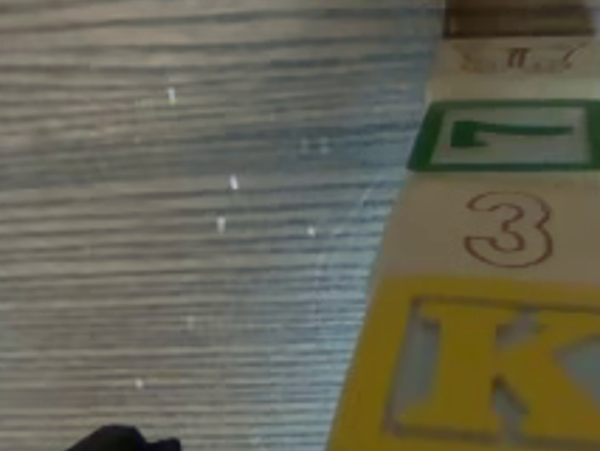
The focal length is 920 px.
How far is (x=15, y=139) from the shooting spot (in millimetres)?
211

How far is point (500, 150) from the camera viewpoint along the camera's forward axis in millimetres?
127

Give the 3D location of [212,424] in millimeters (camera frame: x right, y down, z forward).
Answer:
(-20, 48, 236)

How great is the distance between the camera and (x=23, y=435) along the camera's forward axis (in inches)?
9.92

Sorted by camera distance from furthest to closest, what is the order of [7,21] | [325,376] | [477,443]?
[325,376]
[7,21]
[477,443]

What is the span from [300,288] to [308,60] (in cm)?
5.4

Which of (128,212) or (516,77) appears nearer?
(516,77)

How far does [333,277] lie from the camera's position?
20.8cm

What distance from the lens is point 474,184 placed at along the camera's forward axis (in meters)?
0.119

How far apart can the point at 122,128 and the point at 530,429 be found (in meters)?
0.142

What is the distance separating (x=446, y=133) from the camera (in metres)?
0.135

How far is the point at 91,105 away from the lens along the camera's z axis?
0.665 feet

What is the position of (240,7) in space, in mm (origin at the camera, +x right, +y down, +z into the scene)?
(-11, -44, 184)

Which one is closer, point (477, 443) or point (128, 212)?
point (477, 443)

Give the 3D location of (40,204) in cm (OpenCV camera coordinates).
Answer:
(-5.7, -0.5, 21.7)

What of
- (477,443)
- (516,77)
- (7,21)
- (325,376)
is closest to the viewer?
(477,443)

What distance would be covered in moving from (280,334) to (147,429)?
0.155 feet

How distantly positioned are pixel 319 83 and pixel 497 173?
7.4 centimetres

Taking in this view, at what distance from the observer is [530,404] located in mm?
82

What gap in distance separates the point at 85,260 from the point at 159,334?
24mm

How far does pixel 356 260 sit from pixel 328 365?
1.16 inches

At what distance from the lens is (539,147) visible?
0.126 m

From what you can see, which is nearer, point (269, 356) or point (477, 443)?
point (477, 443)
